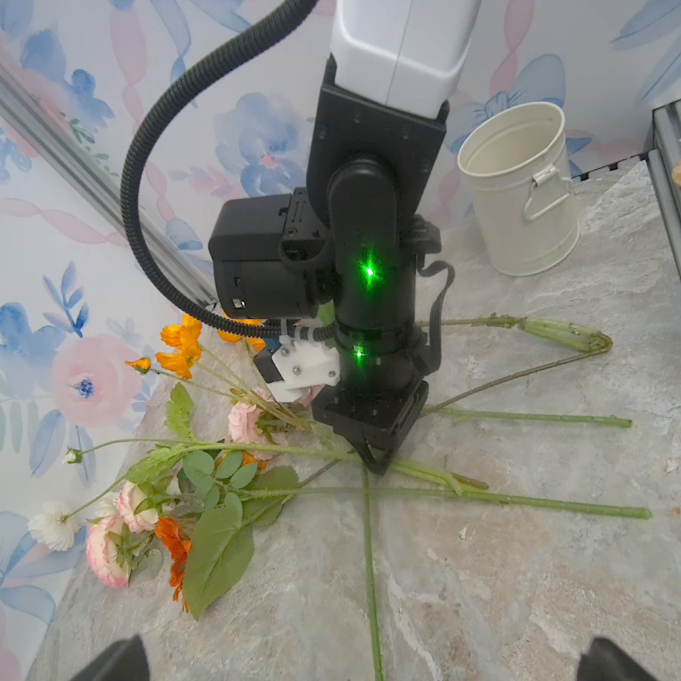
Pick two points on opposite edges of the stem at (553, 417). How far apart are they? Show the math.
Actual size: about 15.7 cm
Edges: (439, 412), (632, 422)
Size in pixels = sqrt((632 - 439)^2 + (422 - 412)^2) = 193 px
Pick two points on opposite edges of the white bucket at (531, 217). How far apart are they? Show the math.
Actual size: about 8.3 cm
Edges: (474, 196), (570, 183)
Size in pixels = sqrt((570 - 474)^2 + (196 - 183)^2) = 97 px
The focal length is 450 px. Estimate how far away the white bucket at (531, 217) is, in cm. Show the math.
Depth = focal length * actual size / size in pixels = 450 * 8.3 / 97 = 38.5 cm
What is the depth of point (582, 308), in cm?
41.6
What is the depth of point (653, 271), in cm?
40.2
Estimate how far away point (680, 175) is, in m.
0.433
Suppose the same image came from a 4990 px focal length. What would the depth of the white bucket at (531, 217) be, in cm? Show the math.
Depth = focal length * actual size / size in pixels = 4990 * 8.3 / 97 = 427.0 cm
